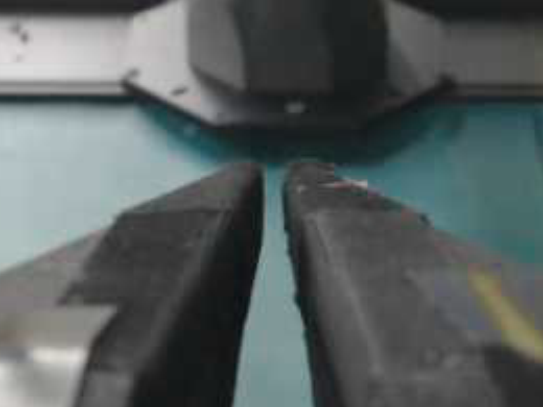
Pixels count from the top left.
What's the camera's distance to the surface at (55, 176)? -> 64 centimetres
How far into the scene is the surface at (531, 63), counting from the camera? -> 72 centimetres
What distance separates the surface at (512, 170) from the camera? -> 63 centimetres
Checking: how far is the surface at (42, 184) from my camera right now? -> 64 centimetres
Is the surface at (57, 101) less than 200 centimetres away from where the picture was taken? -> yes
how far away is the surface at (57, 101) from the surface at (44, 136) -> 4 centimetres
